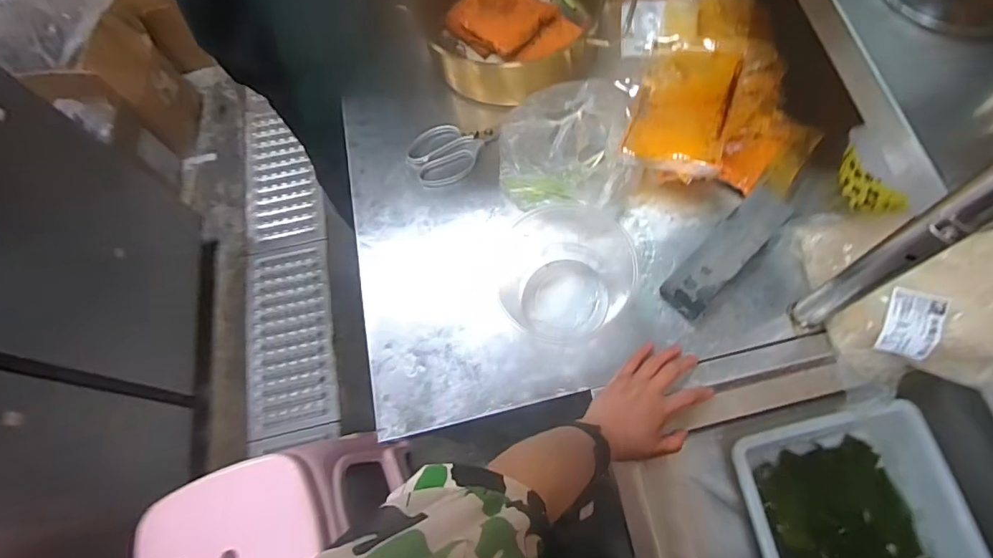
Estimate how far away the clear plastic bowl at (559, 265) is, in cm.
66.7
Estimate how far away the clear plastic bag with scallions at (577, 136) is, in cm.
70.8
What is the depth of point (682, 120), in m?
0.713
